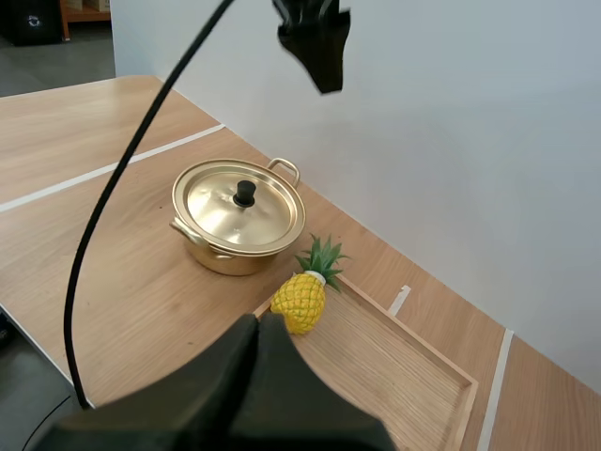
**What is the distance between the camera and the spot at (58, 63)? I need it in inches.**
65.3 in.

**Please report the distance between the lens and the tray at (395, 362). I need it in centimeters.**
Roughly 44.6 cm.

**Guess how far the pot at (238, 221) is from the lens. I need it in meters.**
The depth is 0.440 m.

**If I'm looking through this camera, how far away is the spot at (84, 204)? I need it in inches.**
Approximately 18.6 in.

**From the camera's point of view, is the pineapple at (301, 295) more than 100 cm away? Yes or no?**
no

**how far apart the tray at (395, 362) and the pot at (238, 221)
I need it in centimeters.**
Around 25.8 cm, point to point.

